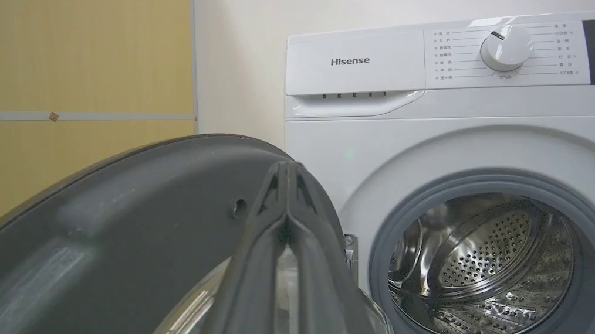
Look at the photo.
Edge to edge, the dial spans 6 cm.
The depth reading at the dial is 36 cm.
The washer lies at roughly 39 cm from the camera.
